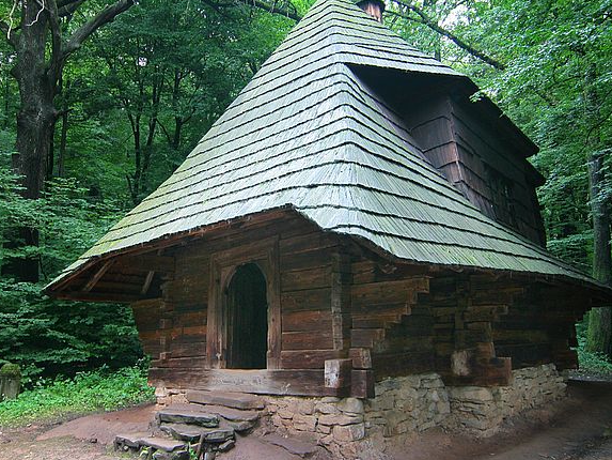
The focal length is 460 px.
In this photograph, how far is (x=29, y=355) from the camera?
8.85 metres

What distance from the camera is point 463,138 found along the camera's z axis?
7.18 meters

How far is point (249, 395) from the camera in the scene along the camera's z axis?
5404mm

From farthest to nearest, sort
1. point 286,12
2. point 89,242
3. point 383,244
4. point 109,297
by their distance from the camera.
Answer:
point 286,12 > point 89,242 > point 109,297 > point 383,244

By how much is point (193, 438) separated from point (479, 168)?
19.0 ft

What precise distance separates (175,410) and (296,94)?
177 inches

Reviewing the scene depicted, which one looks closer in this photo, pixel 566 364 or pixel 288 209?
pixel 288 209

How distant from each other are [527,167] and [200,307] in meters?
7.54

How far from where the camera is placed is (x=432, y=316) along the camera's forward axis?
6.17 meters

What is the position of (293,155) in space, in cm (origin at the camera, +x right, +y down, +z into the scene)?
(-16, -83, 523)

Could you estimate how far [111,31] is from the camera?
1524 cm

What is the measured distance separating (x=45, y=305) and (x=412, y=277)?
8491mm

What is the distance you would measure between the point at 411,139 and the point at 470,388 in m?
3.67

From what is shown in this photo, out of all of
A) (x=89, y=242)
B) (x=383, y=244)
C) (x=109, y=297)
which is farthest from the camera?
(x=89, y=242)

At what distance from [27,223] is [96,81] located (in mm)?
8577

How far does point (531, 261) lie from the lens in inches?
236

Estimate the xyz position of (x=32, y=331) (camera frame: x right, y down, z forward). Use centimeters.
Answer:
(-582, 215, 927)

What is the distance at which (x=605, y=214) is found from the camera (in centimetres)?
1258

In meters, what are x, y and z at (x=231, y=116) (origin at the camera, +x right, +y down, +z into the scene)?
(-1.28, -1.90, 7.82)

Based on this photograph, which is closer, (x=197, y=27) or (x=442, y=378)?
(x=442, y=378)

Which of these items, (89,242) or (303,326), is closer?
(303,326)

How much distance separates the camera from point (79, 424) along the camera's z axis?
6.39m

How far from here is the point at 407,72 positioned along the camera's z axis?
268 inches
